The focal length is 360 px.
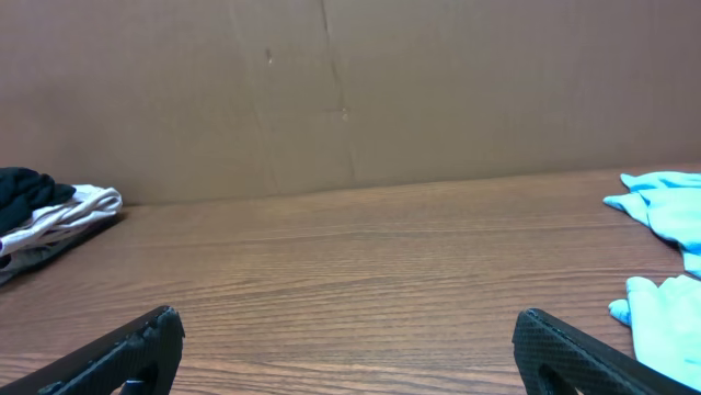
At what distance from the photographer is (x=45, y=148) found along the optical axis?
0.724 meters

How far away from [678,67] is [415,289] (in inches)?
19.65

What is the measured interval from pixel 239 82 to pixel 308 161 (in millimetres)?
177

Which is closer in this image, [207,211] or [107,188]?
[207,211]

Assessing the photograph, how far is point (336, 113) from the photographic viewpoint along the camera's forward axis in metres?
0.598

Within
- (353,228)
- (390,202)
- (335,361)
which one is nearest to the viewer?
(335,361)

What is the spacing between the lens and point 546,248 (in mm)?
408

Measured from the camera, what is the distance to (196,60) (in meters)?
0.591

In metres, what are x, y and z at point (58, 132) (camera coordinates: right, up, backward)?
(-0.575, 0.127, -0.700)

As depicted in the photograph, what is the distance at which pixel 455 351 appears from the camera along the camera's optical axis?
0.995 ft

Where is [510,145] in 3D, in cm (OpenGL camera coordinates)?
(26.9, 8.3, -58.1)

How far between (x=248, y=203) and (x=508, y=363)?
20.37 inches

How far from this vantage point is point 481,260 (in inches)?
16.07

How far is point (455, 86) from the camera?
21.72 inches

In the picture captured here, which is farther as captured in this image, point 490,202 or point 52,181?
point 52,181

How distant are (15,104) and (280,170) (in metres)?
0.538

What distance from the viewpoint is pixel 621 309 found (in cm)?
30.2
